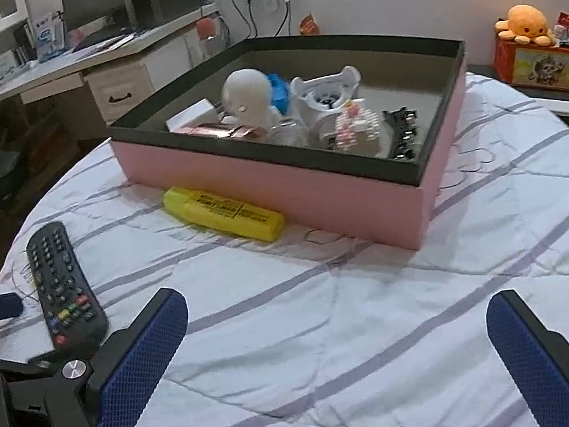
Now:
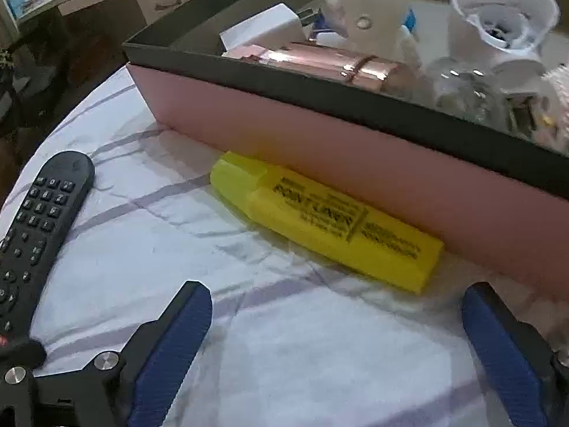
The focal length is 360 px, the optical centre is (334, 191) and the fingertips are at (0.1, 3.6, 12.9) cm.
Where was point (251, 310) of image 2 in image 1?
[185, 260]
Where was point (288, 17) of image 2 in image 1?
[207, 108]
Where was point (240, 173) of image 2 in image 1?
[179, 196]
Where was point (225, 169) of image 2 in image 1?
[171, 195]
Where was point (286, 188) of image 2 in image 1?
[203, 199]
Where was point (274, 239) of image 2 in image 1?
[198, 228]
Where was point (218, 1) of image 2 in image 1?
[164, 99]
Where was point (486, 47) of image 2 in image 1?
[313, 110]
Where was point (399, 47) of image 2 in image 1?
[270, 119]
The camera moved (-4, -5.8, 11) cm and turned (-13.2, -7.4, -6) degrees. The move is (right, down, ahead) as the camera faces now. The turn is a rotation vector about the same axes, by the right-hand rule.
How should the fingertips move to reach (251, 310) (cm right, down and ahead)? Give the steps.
In image 1: (185, 260)
Lens distortion: large, but it mostly cancels out here
Corrected for the turn = (185, 260) rotated by (13.2, 7.4, 6) degrees = (237, 162)
Disparity in y = 162 − 310 = -148 px
Pixels from centre = 162 − 191 = -29 px
Depth = (focal length × move down − pixels from centre × move ahead) ÷ disparity = (360 × (-5.8) − (-29) × 11) ÷ (-148) = (-2088 − (-319)) ÷ (-148) = -1769 ÷ (-148) = 12.0 cm
Right of the camera ≈ -2.9 cm
Down from the camera ≈ 4.2 cm
Offset = (right, down, depth) − fingertips = (-2.9, 4.2, 12.0) − (0.1, 3.6, 12.9) = (-3.0, 0.6, -0.9) cm
If I closed now, would that point be between the fingertips? maybe
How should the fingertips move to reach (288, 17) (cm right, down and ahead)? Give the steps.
In image 1: (207, 108)
Lens distortion: too large to triangulate
Depth ≈ 20.1 cm
Right of the camera ≈ -2.8 cm
Down from the camera ≈ -10.6 cm
Offset = (right, down, depth) − fingertips = (-2.8, -10.6, 20.1) − (0.1, 3.6, 12.9) = (-2.9, -14.2, 7.2) cm
If I closed now, would that point be between the fingertips? no
